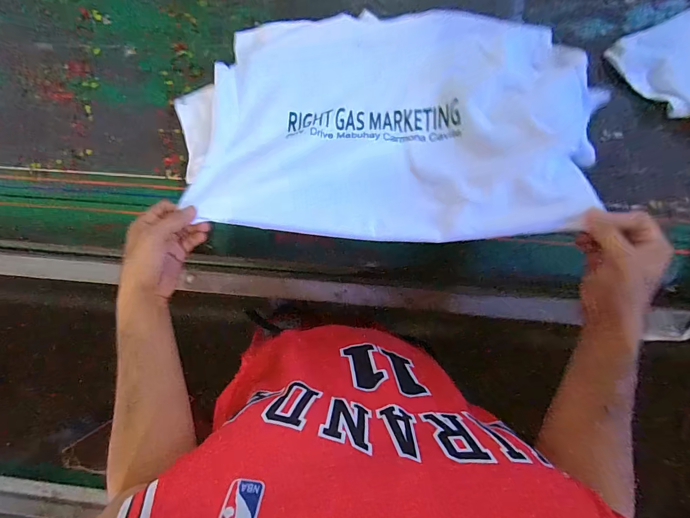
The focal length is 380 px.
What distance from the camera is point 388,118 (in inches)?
22.85

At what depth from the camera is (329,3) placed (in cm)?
60.7

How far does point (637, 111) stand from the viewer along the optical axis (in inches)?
23.82

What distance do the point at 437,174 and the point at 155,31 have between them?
51.4 cm

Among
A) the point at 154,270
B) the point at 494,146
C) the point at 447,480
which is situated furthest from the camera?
the point at 494,146

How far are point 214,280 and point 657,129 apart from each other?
2.295 feet

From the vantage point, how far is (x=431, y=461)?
25.1 cm

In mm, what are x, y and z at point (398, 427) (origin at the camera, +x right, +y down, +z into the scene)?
(38, 125, 280)

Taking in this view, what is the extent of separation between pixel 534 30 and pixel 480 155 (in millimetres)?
236

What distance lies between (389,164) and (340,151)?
72 mm

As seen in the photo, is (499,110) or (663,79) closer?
(499,110)

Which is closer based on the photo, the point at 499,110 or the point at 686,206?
the point at 499,110

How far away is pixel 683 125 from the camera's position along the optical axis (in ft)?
1.991

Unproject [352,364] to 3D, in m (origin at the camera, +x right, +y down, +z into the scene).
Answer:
(0.006, 0.113, 0.404)

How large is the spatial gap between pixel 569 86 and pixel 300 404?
1.765ft

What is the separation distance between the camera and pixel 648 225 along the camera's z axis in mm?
446

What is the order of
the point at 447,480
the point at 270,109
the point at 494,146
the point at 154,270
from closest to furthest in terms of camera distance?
the point at 447,480 < the point at 154,270 < the point at 494,146 < the point at 270,109

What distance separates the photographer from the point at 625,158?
621 mm

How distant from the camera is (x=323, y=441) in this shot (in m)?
0.246

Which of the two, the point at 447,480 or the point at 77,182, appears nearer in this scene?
the point at 447,480

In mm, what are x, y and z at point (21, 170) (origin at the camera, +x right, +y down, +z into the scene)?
(-554, -150, 604)

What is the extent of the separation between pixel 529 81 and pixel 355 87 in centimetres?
23.5

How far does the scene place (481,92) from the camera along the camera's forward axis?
1.795 feet
